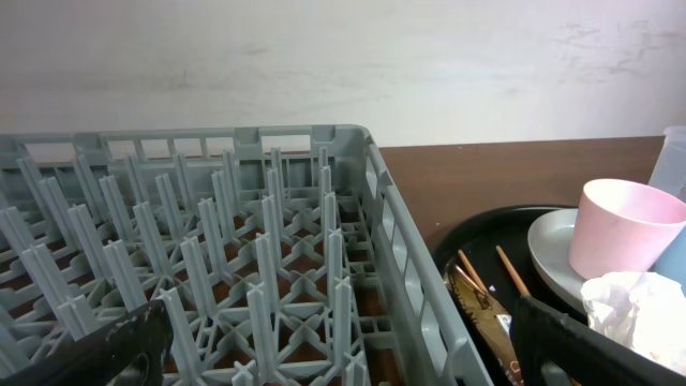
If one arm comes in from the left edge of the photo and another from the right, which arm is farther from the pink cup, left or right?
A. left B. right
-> A
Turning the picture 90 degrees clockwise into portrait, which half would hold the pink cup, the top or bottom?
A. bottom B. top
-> A
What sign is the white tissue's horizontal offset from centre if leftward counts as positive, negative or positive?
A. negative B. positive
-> A
